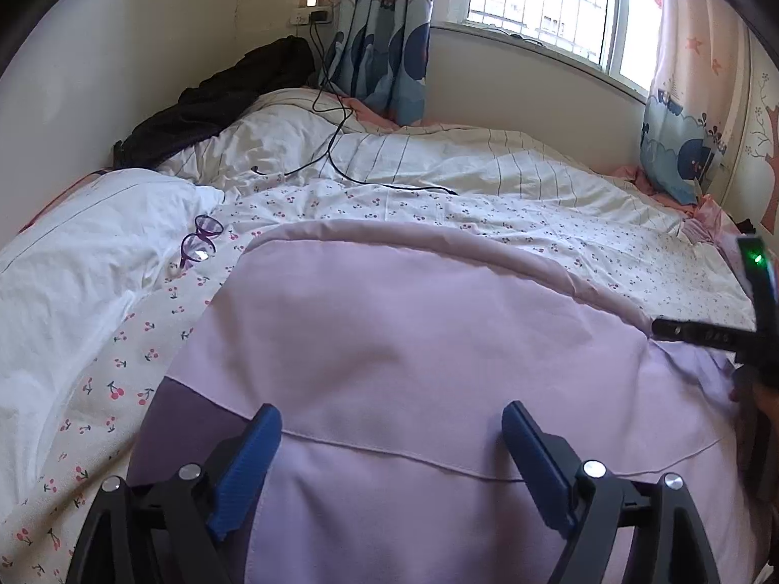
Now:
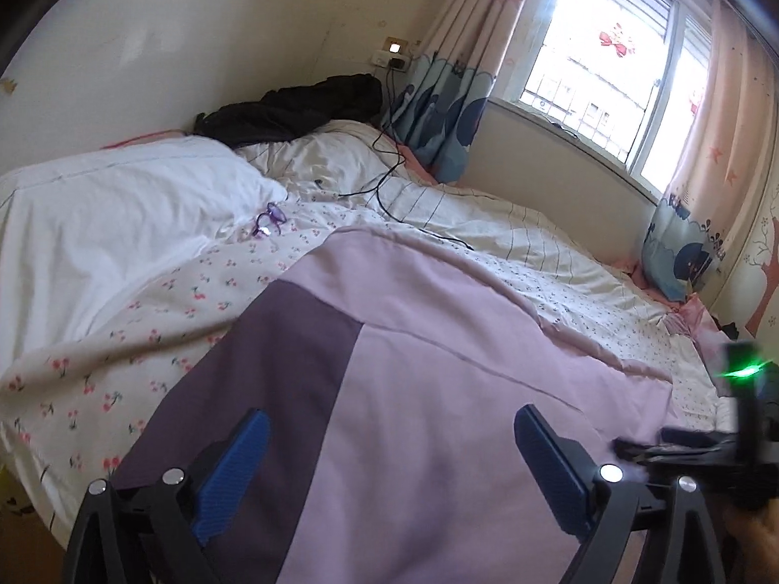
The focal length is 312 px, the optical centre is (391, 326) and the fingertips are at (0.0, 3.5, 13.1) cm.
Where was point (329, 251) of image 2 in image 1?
[231, 293]
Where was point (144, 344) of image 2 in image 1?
[76, 485]
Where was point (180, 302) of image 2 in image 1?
[100, 410]
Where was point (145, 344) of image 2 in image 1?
[77, 485]
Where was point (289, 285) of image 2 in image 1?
[176, 386]
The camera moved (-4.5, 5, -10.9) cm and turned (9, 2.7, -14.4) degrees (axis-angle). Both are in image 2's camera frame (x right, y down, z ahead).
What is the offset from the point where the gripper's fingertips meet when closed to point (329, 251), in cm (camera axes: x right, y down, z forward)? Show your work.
In image 1: (231, 293)
Lens distortion: too large to triangulate
Depth by eye ~ 27.5 cm
Right of the camera ~ -5.6 cm
Down from the camera ~ -6.9 cm
From the fingertips = (right, down, depth) - fingertips = (-5.6, -6.9, 27.5) - (0.0, 3.5, 13.1) = (-5.6, -10.4, 14.4) cm
Between the fingers? no
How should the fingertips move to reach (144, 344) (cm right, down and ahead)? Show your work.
In image 1: (76, 485)
Lens distortion: too large to triangulate
Depth by eye ~ 19.1 cm
Right of the camera ~ -19.7 cm
Down from the camera ~ 1.4 cm
From the fingertips = (right, down, depth) - fingertips = (-19.7, 1.4, 19.1) - (0.0, 3.5, 13.1) = (-19.7, -2.1, 6.0) cm
Between the fingers? no
